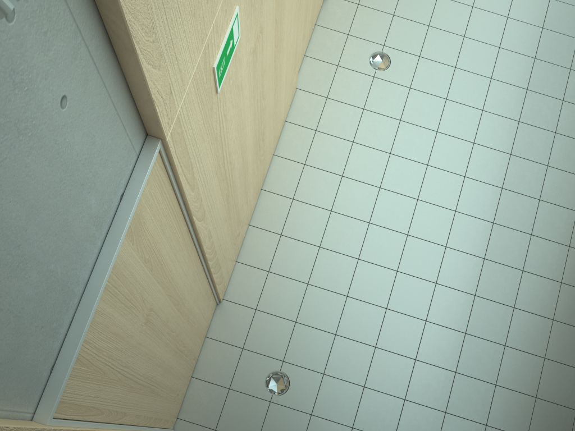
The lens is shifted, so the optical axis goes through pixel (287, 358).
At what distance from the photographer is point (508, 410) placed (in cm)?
364

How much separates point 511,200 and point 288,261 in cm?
192

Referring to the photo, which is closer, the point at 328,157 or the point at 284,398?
the point at 284,398

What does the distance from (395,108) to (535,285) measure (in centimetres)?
189

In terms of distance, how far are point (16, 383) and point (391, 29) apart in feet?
14.4

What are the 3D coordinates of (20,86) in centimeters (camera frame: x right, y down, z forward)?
(-57, -58, 102)

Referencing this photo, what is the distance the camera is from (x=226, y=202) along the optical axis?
9.30 ft

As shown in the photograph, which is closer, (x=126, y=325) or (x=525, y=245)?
(x=126, y=325)

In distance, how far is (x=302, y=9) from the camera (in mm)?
3249

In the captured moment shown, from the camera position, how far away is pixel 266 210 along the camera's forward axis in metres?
3.83

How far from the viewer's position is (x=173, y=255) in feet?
7.39

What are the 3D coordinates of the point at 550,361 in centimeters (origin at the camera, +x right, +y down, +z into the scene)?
(205, 3, 372)

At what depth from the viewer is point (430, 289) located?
3777mm

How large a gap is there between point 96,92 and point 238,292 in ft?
7.96

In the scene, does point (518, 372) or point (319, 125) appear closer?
point (518, 372)

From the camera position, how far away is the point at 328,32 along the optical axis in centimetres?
413

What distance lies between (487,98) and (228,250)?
270cm

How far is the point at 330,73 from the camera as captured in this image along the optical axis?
406 centimetres

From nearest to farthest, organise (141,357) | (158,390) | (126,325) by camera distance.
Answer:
(126,325), (141,357), (158,390)

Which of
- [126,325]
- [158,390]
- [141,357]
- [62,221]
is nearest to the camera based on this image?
[62,221]

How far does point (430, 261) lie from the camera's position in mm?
3816

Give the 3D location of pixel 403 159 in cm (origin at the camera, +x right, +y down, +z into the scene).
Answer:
(96, -165, 396)

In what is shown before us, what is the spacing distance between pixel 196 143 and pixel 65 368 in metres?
1.10
